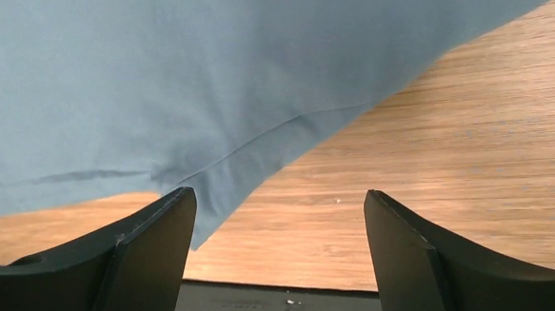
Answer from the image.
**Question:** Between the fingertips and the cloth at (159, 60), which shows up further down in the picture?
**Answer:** the fingertips

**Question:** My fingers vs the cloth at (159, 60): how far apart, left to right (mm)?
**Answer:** left by 63 millimeters

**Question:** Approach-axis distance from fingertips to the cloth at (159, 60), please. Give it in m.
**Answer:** roughly 0.081 meters

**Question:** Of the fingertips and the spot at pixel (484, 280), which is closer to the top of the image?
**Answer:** the fingertips

